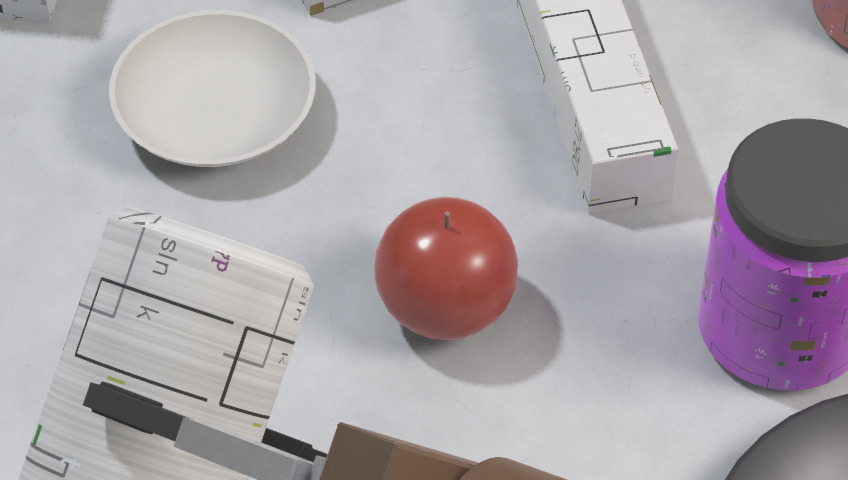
**Question:** How much more distant than the spot at pixel column 804, row 197 is the spot at pixel column 781, row 100 in feet? Digits only.
**Answer:** 0.6

**Question:** In this picture, how far from the camera is the spot at pixel column 763, row 138 in feet? Digits only.
**Answer:** 3.6

**Question:** Estimate how far from the lens the bowl located at column 212, row 88 is. Give it in feet. Digits only.
**Answer:** 4.1

**Question:** Say the depth of the spot at pixel column 341, row 10. Give it in feet. Digits only.
**Answer:** 4.3

**Question:** In this picture, how far from the camera is the spot at pixel column 329, row 394 in feet? Digits only.
**Answer:** 3.7

**Question:** please estimate depth for the spot at pixel column 215, row 127
Give it in feet. Digits only.
**Answer:** 4.1

**Question:** What's the straight distance from the spot at pixel column 781, row 100 over to the bowl located at column 212, row 88 in feet? Digits only.
**Answer:** 1.0

